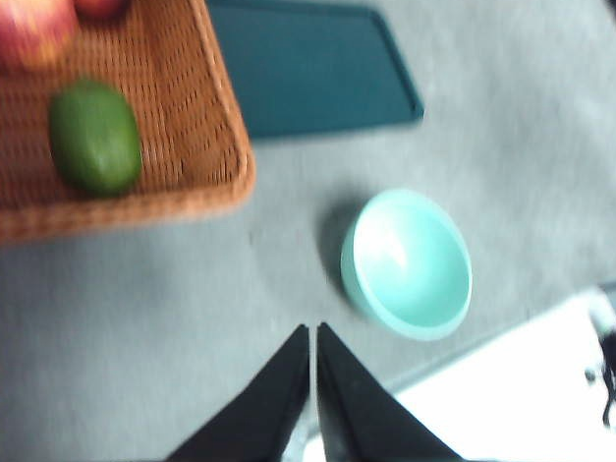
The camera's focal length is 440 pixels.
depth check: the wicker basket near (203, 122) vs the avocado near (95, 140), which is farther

The wicker basket.

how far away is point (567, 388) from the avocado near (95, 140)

50.6 centimetres.

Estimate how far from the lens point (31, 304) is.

27.7 centimetres.

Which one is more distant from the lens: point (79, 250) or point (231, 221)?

Point (231, 221).

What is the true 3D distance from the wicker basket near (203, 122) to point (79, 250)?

12.3 centimetres.

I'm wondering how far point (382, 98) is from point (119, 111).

29.7 centimetres.

